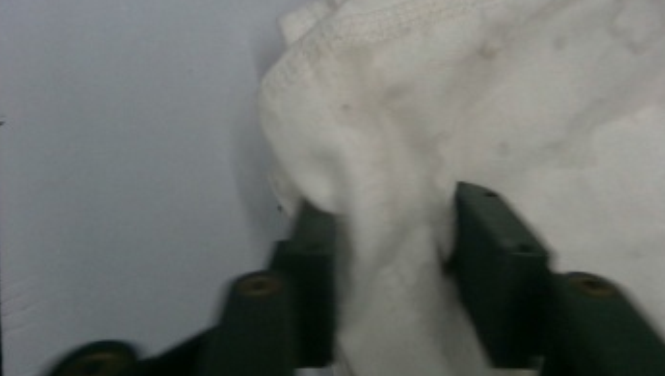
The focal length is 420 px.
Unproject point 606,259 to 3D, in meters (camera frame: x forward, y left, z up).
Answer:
(0.109, -0.075, -0.020)

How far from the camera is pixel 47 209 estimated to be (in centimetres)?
11.4

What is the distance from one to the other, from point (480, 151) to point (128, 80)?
0.103m

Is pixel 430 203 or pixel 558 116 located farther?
pixel 558 116

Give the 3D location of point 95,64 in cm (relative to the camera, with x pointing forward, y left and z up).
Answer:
(12.6, 6.9, 3.6)

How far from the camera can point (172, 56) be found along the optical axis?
0.128 meters

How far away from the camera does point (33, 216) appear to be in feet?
0.370

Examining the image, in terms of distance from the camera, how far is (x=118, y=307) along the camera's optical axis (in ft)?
0.348

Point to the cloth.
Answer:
(390, 253)

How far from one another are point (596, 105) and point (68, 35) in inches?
6.40

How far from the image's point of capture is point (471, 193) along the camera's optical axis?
92 millimetres

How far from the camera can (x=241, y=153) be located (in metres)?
0.120

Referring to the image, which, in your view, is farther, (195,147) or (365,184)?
(195,147)

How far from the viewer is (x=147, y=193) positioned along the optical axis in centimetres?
11.6

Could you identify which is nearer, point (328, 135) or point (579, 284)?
point (579, 284)

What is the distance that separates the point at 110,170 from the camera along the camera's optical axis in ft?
0.386

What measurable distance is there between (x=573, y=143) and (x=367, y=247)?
0.263ft
